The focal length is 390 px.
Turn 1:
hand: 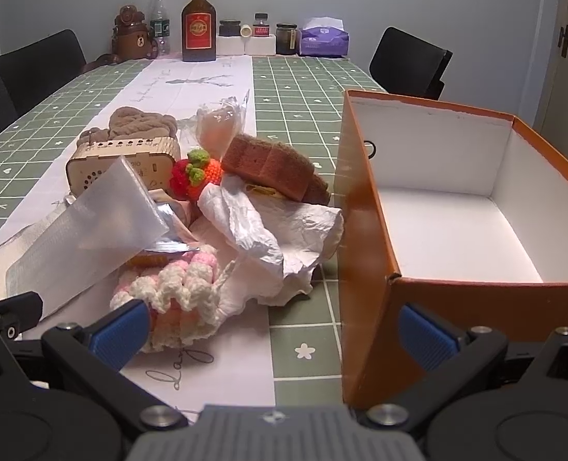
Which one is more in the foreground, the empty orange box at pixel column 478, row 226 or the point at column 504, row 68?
empty orange box at pixel column 478, row 226
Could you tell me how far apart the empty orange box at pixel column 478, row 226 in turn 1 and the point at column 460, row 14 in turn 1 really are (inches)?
43.9
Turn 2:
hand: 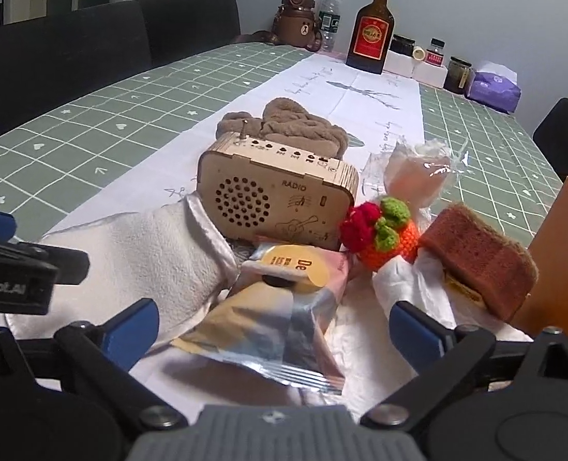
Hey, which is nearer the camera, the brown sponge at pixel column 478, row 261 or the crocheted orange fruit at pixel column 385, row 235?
brown sponge
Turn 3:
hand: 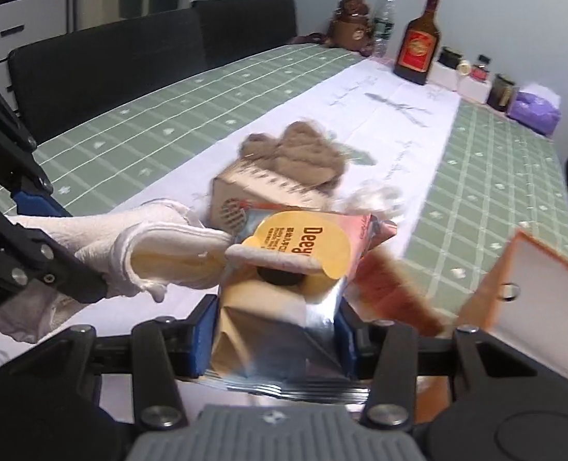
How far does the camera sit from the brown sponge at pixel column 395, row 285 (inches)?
10.6
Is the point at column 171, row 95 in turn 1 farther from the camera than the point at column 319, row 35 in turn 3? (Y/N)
N
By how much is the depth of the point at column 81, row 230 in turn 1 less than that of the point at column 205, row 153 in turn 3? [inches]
9.8
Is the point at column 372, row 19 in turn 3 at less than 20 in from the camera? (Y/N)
N
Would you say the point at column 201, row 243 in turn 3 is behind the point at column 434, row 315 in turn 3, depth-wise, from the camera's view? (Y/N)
N
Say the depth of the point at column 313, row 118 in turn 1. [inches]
25.3
